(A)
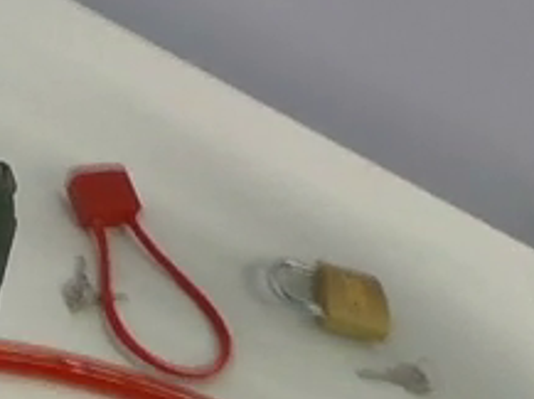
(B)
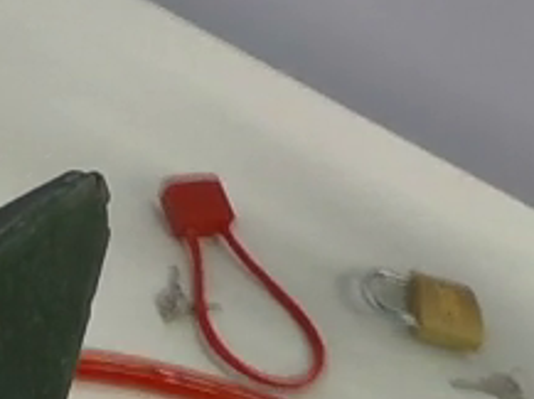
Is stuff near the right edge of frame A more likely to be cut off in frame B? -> yes
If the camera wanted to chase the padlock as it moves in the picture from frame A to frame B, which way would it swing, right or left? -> right
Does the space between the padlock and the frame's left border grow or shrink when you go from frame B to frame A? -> shrink
